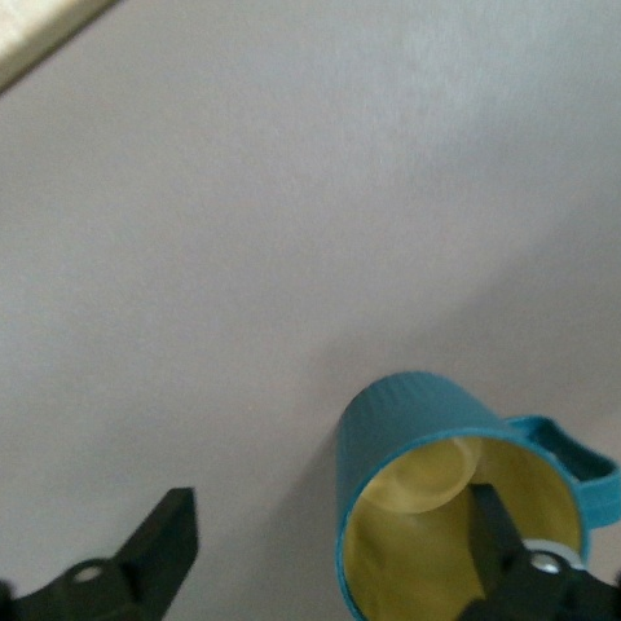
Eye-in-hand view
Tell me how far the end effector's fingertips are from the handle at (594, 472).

around 96 millimetres

